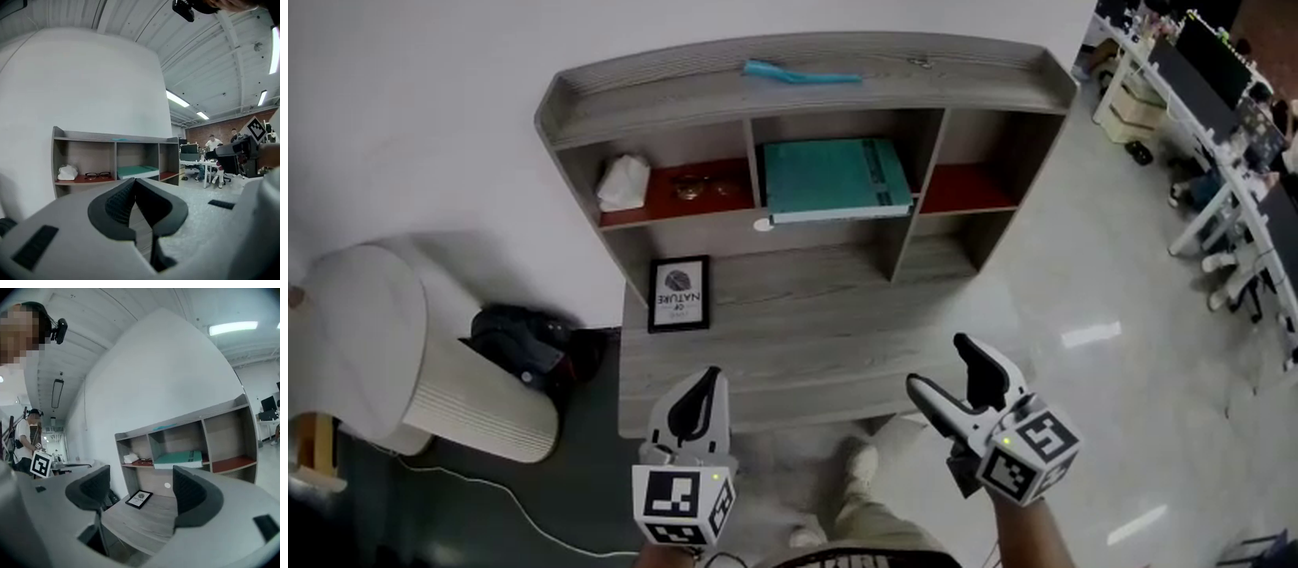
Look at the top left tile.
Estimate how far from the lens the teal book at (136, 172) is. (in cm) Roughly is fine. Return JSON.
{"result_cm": 44}

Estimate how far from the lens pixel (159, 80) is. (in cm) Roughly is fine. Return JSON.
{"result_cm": 89}

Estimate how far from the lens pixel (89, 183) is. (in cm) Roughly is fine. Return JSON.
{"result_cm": 33}

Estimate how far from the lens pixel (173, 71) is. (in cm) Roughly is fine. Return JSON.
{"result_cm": 147}

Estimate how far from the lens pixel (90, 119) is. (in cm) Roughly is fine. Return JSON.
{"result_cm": 46}

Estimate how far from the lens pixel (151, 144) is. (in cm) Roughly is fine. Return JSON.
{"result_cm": 63}

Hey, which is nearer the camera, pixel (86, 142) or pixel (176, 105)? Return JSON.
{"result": "pixel (86, 142)"}

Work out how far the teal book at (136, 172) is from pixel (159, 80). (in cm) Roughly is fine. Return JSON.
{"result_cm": 106}

